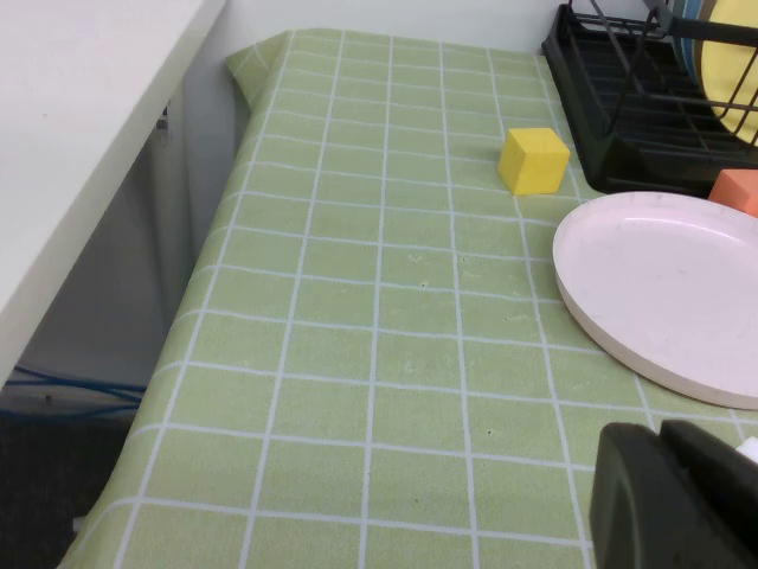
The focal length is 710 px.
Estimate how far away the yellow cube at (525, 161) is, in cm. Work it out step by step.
Physical size: about 5.3 cm
Opposite edges: (499, 161), (567, 161)
Size in the image = 567 - 499 = 68 px
Distance from the camera = focal length * physical size / size in the image = 710 * 5.3 / 68 = 55.3 cm
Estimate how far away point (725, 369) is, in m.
0.41
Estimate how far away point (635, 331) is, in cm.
43.2
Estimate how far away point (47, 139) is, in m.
0.47
